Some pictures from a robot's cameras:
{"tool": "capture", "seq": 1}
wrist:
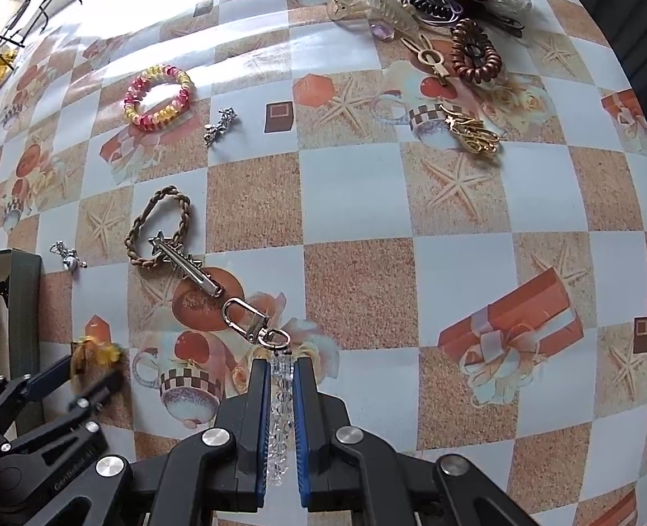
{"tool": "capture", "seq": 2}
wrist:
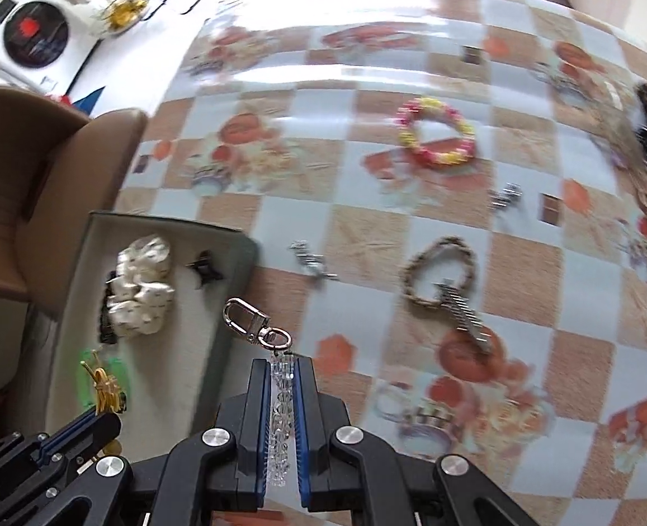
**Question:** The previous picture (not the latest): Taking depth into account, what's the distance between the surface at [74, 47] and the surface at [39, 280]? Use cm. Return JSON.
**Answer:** {"answer_cm": 30.8}

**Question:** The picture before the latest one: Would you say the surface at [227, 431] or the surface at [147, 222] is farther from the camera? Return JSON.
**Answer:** {"answer": "surface at [147, 222]"}

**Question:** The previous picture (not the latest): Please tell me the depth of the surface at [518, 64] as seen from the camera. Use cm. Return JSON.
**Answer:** {"answer_cm": 21.0}

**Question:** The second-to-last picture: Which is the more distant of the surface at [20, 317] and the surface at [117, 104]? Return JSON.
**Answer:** {"answer": "surface at [117, 104]"}

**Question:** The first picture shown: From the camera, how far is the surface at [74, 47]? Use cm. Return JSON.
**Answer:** {"answer_cm": 28.9}

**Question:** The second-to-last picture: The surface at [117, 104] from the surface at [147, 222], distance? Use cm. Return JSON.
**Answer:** {"answer_cm": 13.9}

